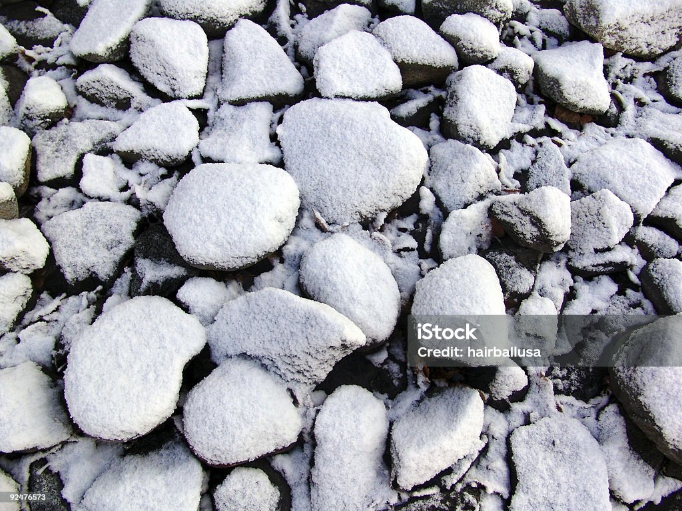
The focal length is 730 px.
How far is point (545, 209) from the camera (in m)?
0.942
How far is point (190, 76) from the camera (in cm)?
109.0
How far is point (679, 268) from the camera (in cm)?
98.5
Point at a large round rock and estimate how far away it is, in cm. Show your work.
Location: (232, 214)
Edge pixels: (169, 230), (297, 196)
Size in pixels = √((297 - 169)² + (230 - 196)²) = 132 px
Actual size ≈ 17.5 cm
Distance from the camera = focal length × actual size / size in pixels = 730 × 17.5 / 132 = 96.8 cm
